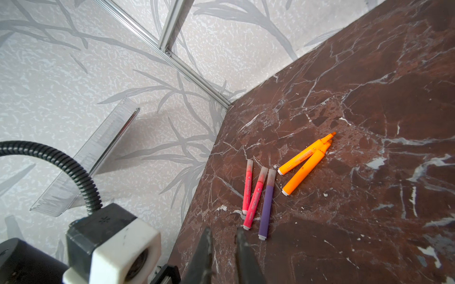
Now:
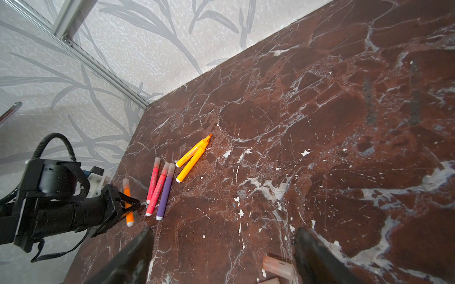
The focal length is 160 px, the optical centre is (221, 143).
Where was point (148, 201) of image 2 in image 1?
[244, 211]
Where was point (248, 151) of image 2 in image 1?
[438, 162]
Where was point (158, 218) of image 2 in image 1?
[260, 237]
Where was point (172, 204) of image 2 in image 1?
[278, 223]
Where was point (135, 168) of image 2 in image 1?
[223, 169]
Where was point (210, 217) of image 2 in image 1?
[359, 266]
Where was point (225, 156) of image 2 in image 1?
[371, 167]
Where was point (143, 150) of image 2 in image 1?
[230, 151]
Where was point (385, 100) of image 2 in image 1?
out of view
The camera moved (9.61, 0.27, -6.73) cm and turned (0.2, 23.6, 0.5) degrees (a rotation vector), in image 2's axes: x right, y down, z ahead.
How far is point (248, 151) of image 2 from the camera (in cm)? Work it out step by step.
Match in image 1: (438, 162)
Lens distortion: small
Corrected for the turn = (438, 162) rotated by (-0.2, -23.6, -0.5) degrees = (313, 155)
Parallax in x = 313 - 248 = 65 px
Pixels from centre = 313 - 221 = 92 px
Depth = (focal length * move right - pixels from centre * move ahead) / parallax = (160 * 9.61 - 92 * (-6.73)) / 65 = (1537.6 - (-619.16)) / 65 = 2156.76 / 65 = 33.2 cm
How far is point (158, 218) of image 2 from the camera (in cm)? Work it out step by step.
Match in image 1: (260, 237)
Lens distortion: small, but non-square pixels can throw off triangulation
Depth: about 36.6 cm
